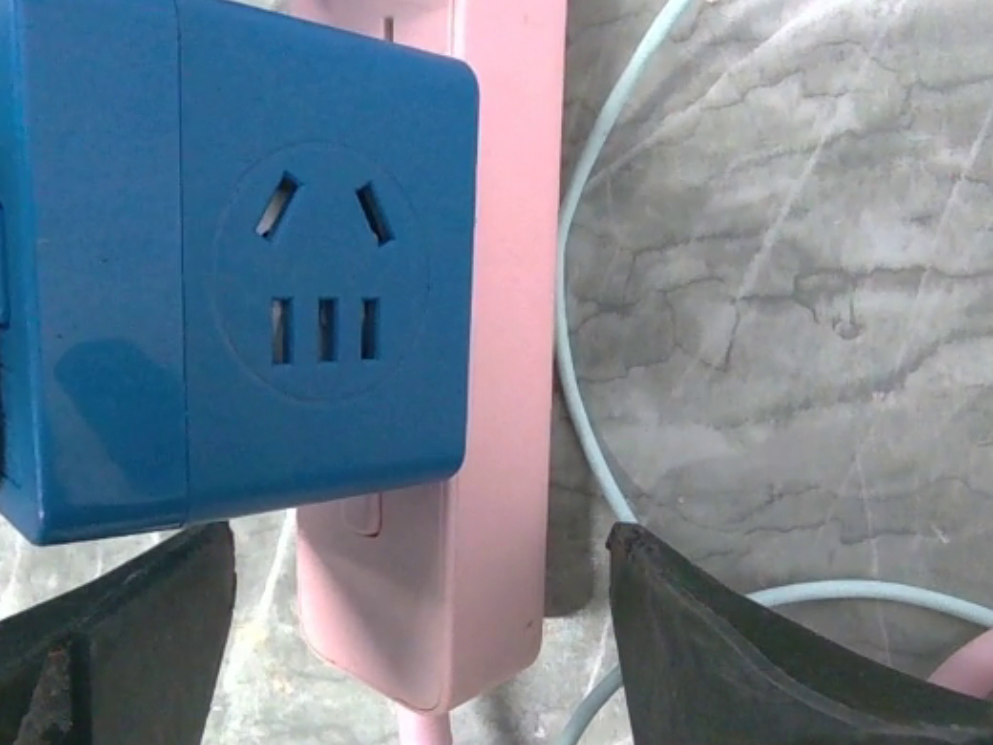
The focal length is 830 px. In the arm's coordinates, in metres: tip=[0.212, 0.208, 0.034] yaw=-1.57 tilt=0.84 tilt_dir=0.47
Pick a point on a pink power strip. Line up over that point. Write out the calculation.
Pink power strip: at (421, 558)
Going straight down, the gripper lands at: (418, 539)
Offset right in the image ~ 0.006 m
Offset up in the image ~ 0.000 m
Image right, in the arm's axes = (cos(yaw), sin(yaw)) = (cos(-1.57), sin(-1.57)) = (0.001, -1.000)
Image up, in the arm's axes = (-sin(yaw), cos(yaw)) = (1.000, 0.001)
Move = offset right * image right + offset up * image up = 0.006 * (0.001, -1.000) + 0.000 * (1.000, 0.001) = (0.000, -0.006) m
New position = tip + move = (0.212, 0.208) + (0.000, -0.006) = (0.212, 0.202) m
Distance to move = sqrt(0.000**2 + (-0.006)**2) = 0.006 m
Lined up before moving (within 0.02 m)? 0.006 < 0.02, so yes
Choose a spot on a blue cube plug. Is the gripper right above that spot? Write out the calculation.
Blue cube plug: at (230, 144)
Going straight down, the gripper lands at: (418, 539)
Offset right in the image ~ 0.005 m, ignoring height (the point only appears left of the landing spot because of the viewpoint)
Offset up in the image ~ 0.059 m
Image right, in the arm's axes = (cos(yaw), sin(yaw)) = (cos(-1.57), sin(-1.57)) = (0.001, -1.000)
Image up, in the arm's axes = (-sin(yaw), cos(yaw)) = (1.000, 0.001)
Move = offset right * image right + offset up * image up = 0.005 * (0.001, -1.000) + 0.059 * (1.000, 0.001) = (0.059, -0.005) m
New position = tip + move = (0.212, 0.208) + (0.059, -0.005) = (0.271, 0.203) m
Distance to move = sqrt(0.059**2 + (-0.005)**2) = 0.059 m
Lined up (within 0.02 m)? 0.059 >= 0.02, so no
